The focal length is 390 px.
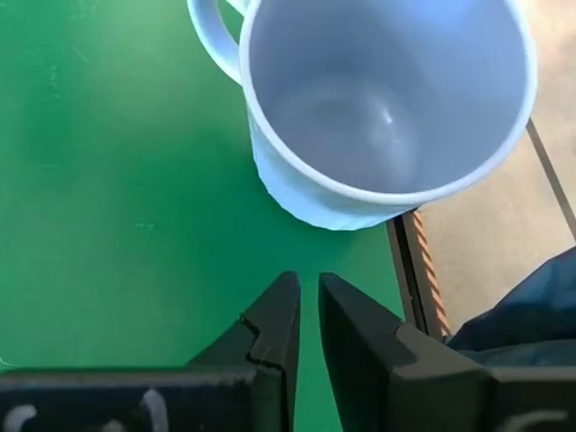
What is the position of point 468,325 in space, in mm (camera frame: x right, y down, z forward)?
(461, 282, 1003)

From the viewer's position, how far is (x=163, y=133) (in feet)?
0.608

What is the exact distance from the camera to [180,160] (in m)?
0.183

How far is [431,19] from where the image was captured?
136 millimetres

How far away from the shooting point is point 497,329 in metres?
0.928

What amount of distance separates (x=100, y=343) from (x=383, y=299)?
0.421 ft

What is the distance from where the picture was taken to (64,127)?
167 mm

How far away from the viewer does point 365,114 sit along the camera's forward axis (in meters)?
0.168

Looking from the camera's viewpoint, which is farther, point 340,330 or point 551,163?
point 551,163

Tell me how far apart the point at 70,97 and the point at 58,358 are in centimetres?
11.4

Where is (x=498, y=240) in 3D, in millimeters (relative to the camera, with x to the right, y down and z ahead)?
(839, 99, 1572)

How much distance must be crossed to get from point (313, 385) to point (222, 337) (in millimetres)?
110

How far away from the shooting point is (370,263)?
0.656 ft

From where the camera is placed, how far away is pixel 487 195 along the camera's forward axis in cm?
167.7

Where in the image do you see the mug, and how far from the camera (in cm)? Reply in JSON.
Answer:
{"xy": [379, 109], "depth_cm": 16.7}

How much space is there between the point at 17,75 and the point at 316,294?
0.549 ft

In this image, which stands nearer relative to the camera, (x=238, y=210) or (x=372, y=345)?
(x=372, y=345)

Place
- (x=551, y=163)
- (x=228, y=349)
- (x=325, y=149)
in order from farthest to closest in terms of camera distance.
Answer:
(x=551, y=163), (x=325, y=149), (x=228, y=349)
